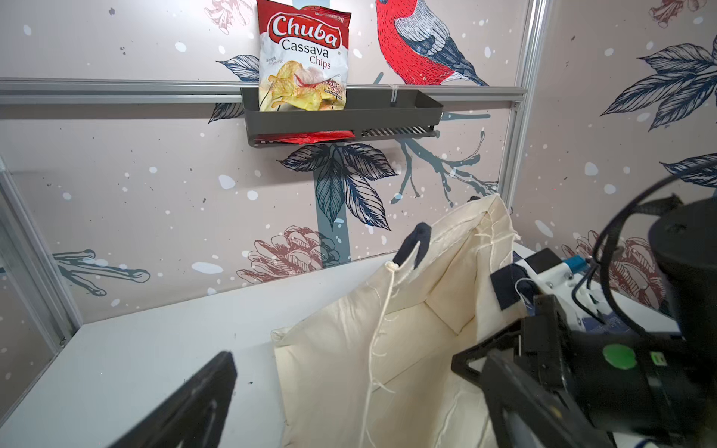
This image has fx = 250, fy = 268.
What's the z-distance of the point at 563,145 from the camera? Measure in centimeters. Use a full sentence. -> The distance from the camera to the point at 563,145 is 69.7 centimeters.
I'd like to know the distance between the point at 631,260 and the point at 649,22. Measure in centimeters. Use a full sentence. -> The real-world distance between the point at 631,260 and the point at 649,22 is approximately 48.2 centimeters.
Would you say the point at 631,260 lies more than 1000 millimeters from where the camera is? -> no
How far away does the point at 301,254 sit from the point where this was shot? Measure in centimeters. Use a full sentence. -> Looking through the camera, the point at 301,254 is about 69.8 centimeters away.
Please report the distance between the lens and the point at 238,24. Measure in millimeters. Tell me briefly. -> The depth of the point at 238,24 is 495 millimeters.
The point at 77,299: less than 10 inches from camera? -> no
